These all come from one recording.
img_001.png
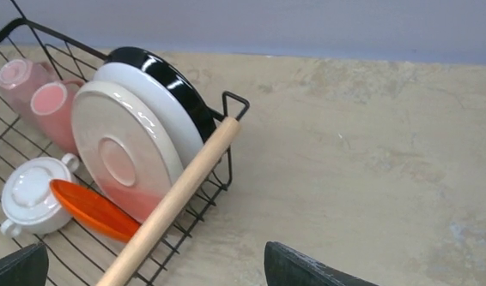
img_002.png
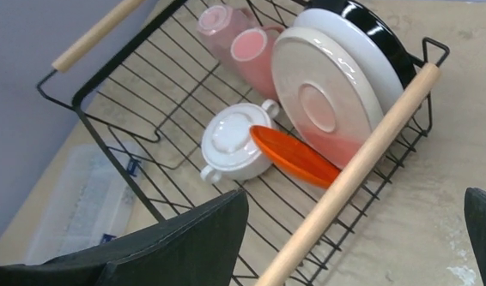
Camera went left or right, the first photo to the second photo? Left
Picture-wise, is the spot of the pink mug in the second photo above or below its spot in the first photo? Above
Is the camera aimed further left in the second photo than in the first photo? Yes
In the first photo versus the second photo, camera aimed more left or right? Right
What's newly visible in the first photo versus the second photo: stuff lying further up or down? Up
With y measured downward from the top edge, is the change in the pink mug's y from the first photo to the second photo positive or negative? Negative
